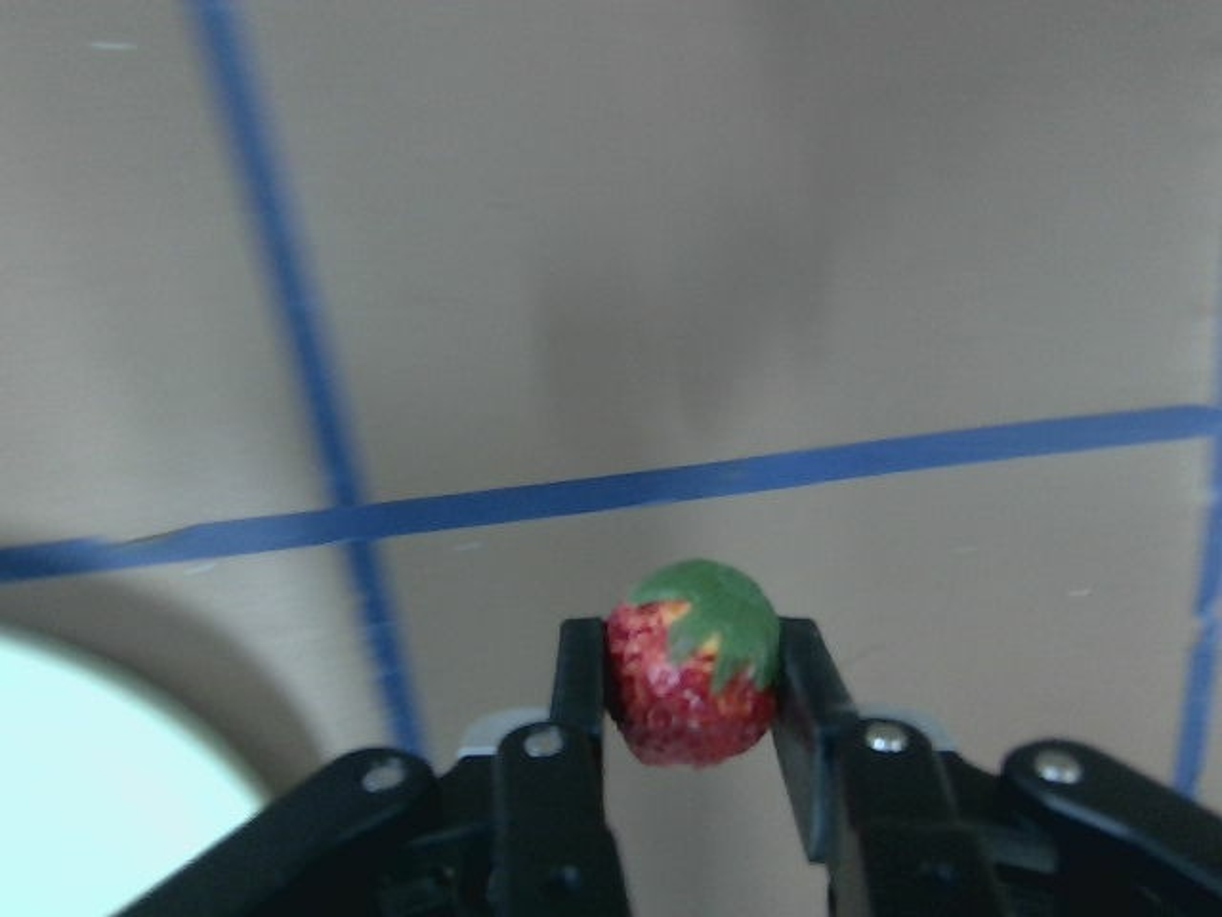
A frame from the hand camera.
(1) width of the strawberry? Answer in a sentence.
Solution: The real width of the strawberry is roughly 2.6 cm.
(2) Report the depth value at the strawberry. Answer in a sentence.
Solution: From where the picture was taken, the strawberry is about 13.2 cm away.
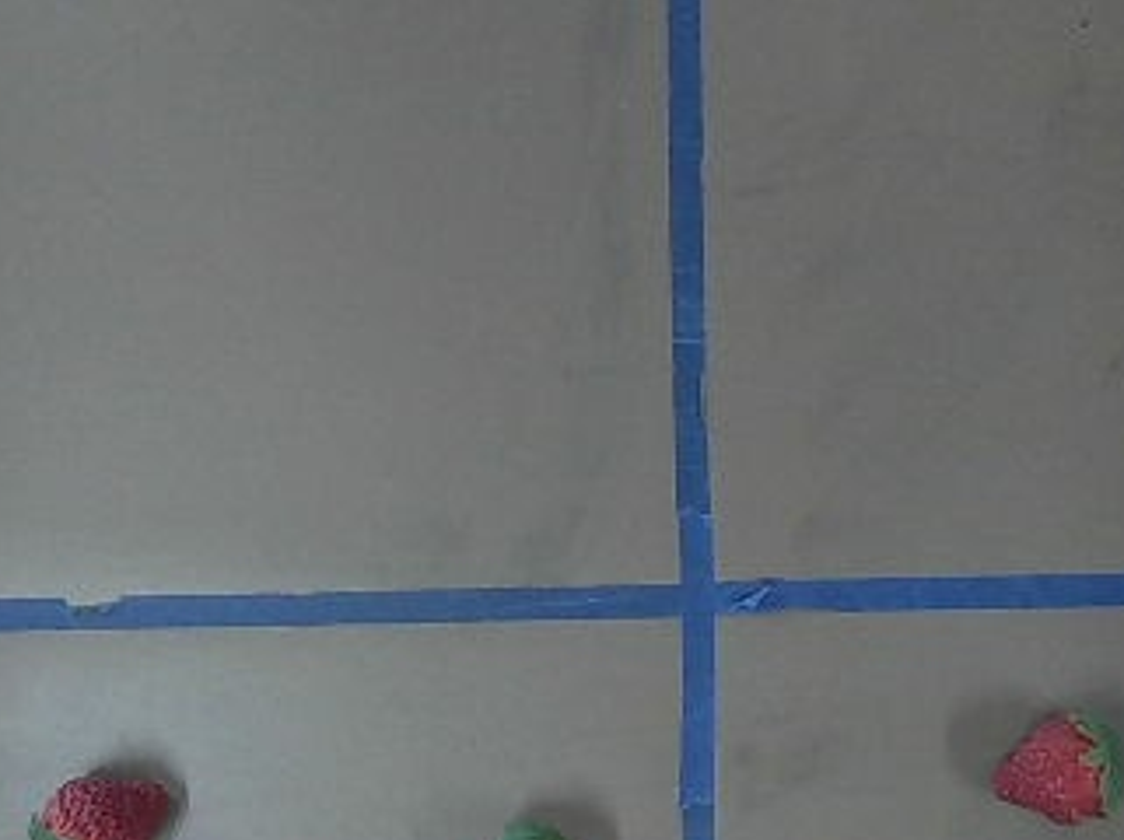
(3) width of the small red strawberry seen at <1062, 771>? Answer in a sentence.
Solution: The real width of the small red strawberry seen at <1062, 771> is roughly 3.0 cm.
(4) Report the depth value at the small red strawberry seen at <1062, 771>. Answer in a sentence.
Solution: From where the picture was taken, the small red strawberry seen at <1062, 771> is about 45.6 cm away.
